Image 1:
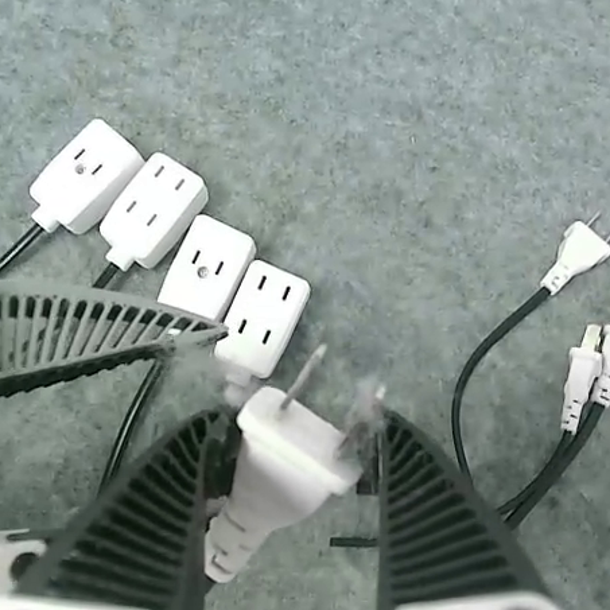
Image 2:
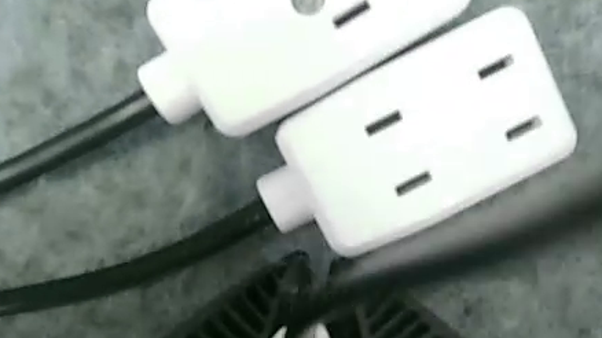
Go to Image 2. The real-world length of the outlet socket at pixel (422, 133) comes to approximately five centimetres.
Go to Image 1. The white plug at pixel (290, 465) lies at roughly twelve centimetres from the camera.
